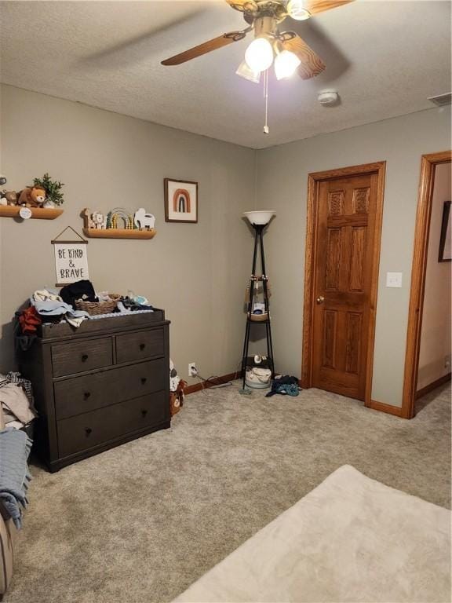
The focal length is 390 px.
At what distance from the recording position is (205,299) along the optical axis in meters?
3.98

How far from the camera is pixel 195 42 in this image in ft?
6.67

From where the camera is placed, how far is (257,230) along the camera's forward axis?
4137 mm

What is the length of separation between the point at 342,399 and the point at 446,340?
4.67ft

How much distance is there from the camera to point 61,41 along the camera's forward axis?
2002mm

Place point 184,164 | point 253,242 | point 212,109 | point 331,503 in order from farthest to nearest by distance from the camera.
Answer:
point 253,242 → point 184,164 → point 212,109 → point 331,503

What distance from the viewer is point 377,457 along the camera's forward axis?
2.74 metres

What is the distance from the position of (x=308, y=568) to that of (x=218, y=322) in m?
3.10

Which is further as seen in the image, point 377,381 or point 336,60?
point 377,381

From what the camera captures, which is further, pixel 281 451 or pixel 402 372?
pixel 402 372

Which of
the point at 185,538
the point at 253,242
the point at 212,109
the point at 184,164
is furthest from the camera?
the point at 253,242

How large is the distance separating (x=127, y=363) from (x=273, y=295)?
1984 mm

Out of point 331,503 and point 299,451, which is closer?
point 331,503

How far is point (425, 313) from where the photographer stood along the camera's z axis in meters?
3.78

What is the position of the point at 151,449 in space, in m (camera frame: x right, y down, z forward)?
(-0.54, 1.06, 2.82)

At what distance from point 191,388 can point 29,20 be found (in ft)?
10.1

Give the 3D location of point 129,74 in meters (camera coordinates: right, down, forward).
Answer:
(-0.58, -1.38, 2.38)

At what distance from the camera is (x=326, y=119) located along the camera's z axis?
128 inches

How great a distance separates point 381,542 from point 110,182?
2.94 m

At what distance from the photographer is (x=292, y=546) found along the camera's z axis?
116 cm

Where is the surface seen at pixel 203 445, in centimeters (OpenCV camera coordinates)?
(-16, 106, 289)

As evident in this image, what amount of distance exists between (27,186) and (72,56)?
3.15 ft

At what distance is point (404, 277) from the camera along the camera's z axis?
328 cm
